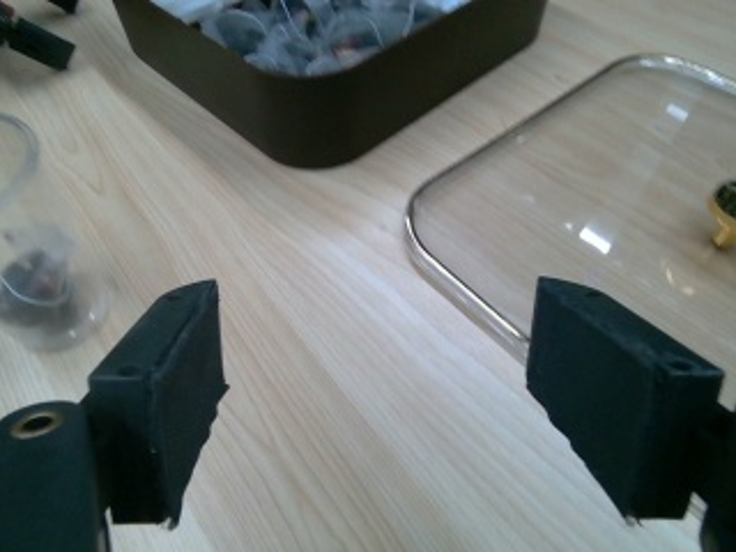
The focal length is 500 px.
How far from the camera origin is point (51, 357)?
0.749 ft

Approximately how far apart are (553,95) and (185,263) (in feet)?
0.858

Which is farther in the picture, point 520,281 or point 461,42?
point 461,42

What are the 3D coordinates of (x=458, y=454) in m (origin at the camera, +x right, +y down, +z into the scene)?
(0.036, 0.072, 0.204)

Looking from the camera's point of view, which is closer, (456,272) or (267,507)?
(267,507)

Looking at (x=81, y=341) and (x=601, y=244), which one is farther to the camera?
(x=601, y=244)

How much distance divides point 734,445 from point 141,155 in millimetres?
327

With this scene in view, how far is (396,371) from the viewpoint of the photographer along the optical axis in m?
0.225

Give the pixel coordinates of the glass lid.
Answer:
[640, 208]

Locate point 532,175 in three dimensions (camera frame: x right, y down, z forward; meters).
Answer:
(0.094, -0.058, 0.296)

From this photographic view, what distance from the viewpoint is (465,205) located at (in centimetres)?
28.2

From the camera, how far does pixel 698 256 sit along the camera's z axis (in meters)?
0.261

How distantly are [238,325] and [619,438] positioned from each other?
19.0 centimetres

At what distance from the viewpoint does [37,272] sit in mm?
186

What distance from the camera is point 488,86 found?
0.349 m

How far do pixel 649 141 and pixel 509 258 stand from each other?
132 millimetres

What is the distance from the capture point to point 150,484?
0.217 feet

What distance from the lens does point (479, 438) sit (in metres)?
0.208
